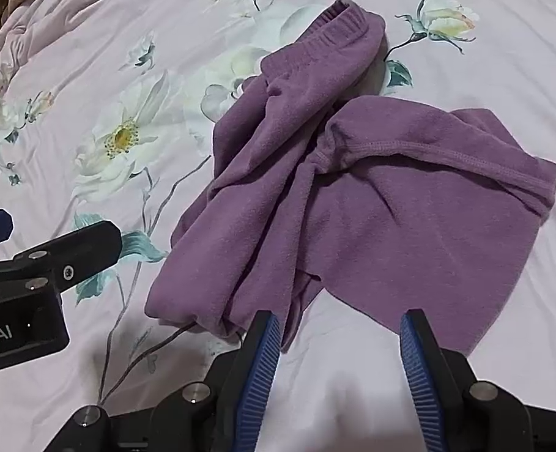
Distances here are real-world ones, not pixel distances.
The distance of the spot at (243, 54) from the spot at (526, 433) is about 40 cm.
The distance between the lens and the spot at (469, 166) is 22 cm.
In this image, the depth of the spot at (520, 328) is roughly 21 cm.
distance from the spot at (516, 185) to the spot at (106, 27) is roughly 57 cm
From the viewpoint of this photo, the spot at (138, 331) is 31 cm away.
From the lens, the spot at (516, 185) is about 21 cm away.
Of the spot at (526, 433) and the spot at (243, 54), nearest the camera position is the spot at (526, 433).
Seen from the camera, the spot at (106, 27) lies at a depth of 48 cm.
